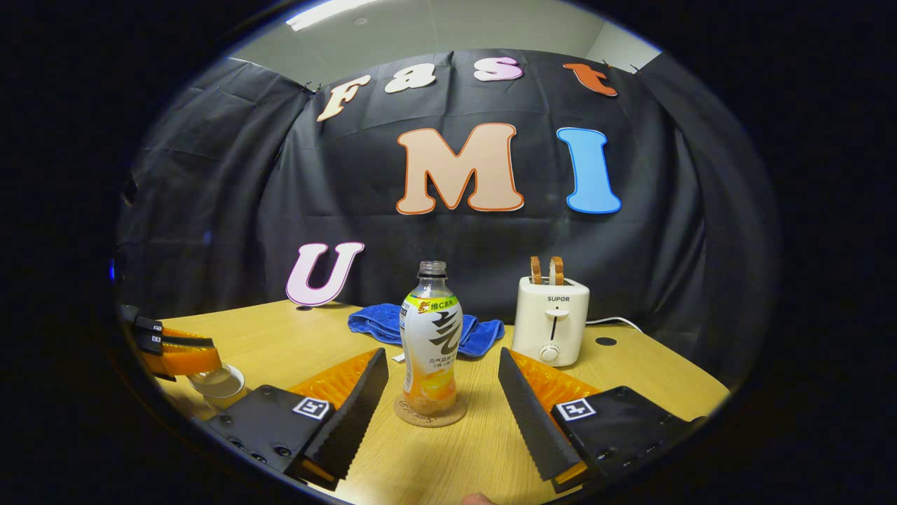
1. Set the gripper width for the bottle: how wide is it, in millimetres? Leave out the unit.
57
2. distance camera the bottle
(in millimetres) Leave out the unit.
194
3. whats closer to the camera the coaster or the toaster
coaster
